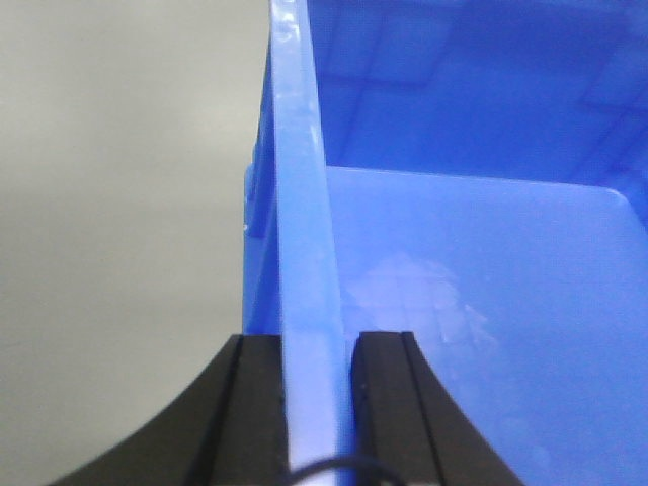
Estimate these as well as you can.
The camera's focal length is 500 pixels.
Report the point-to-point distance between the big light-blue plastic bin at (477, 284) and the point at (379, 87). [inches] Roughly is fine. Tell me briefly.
Close to 6 inches.
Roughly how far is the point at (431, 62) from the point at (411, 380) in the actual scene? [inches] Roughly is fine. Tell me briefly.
10 inches or so.
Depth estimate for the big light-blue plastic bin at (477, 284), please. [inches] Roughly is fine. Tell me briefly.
Close to 13 inches.
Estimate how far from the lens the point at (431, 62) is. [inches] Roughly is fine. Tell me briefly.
Estimated at 12 inches.
